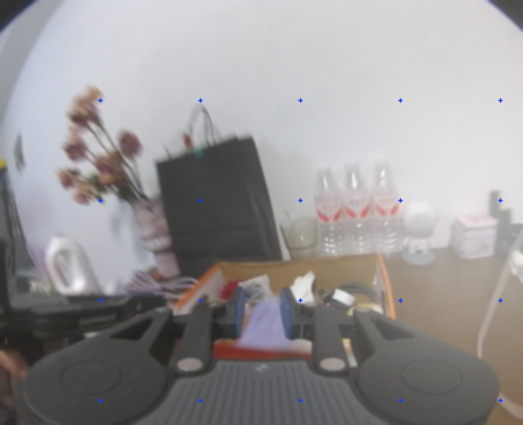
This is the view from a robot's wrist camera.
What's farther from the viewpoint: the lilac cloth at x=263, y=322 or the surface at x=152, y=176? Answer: The surface at x=152, y=176.
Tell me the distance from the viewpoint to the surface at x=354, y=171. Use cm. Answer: 47.2 cm.
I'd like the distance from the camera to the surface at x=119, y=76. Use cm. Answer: 58.3 cm.
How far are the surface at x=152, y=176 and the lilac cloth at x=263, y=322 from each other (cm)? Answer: 56.5 cm.
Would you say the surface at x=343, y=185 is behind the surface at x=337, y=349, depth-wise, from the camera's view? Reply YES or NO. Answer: YES.
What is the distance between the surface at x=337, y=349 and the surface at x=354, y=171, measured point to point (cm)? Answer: 47.2 cm.
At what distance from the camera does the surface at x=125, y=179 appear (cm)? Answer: 53.8 cm.
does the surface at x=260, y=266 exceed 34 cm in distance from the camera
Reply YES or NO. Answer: YES.
